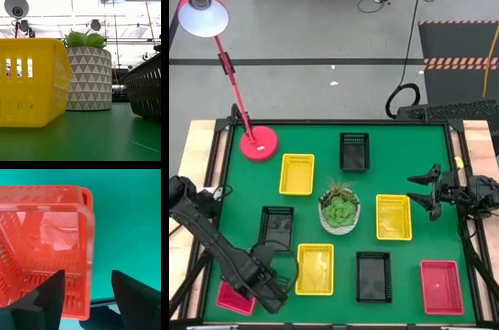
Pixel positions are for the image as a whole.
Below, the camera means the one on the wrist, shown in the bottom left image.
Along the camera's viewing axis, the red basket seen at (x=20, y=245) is 8 inches out.
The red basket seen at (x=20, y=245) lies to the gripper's left.
